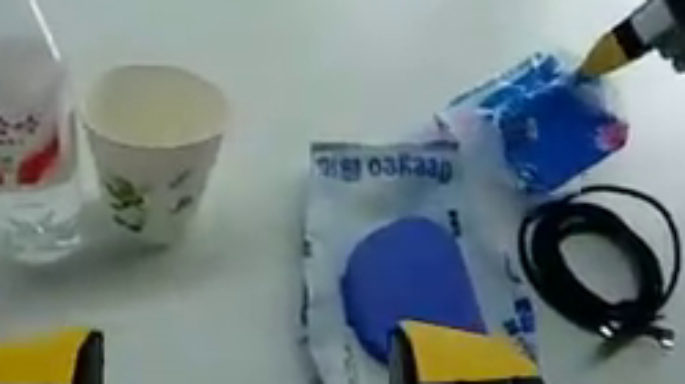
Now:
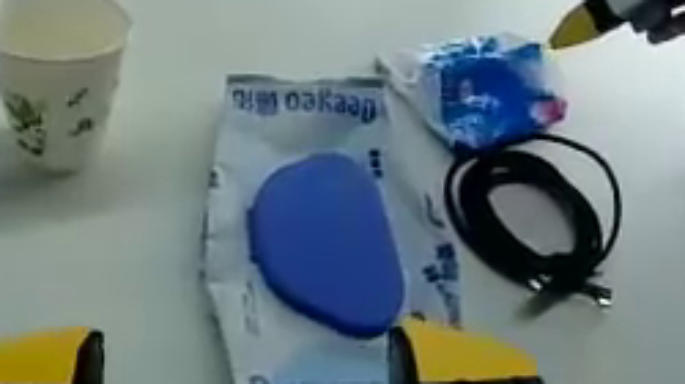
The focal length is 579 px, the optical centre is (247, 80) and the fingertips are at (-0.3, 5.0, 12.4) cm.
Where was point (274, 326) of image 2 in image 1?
out of view
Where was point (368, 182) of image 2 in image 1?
[449, 242]
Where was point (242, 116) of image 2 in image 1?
[328, 183]
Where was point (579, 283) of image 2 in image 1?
[645, 327]
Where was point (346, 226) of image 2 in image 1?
[431, 286]
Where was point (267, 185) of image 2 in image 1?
[357, 251]
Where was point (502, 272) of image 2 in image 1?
[576, 322]
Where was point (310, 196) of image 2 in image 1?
[397, 258]
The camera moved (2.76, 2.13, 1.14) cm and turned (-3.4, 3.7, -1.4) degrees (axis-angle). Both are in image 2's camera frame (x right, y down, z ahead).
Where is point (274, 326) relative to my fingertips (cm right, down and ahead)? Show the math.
Match in image 1: out of view, so can't triangulate
Depth by eye ≈ 23.4 cm
Right of the camera ≈ 1.2 cm
Down from the camera ≈ 10.6 cm
From the fingertips = (right, down, depth) - fingertips = (1.2, 10.6, 23.4) - (-0.3, 5.0, 12.4) = (1.5, 5.6, 11.0) cm
Between the fingers? no
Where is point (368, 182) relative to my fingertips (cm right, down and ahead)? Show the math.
Match in image 1: (449, 242)
Lens distortion: too large to triangulate
Depth by eye ≈ 31.3 cm
Right of the camera ≈ 6.7 cm
Down from the camera ≈ 5.7 cm
From the fingertips = (right, down, depth) - fingertips = (6.7, 5.7, 31.3) - (-0.3, 5.0, 12.4) = (7.0, 0.7, 18.9) cm
Between the fingers? no
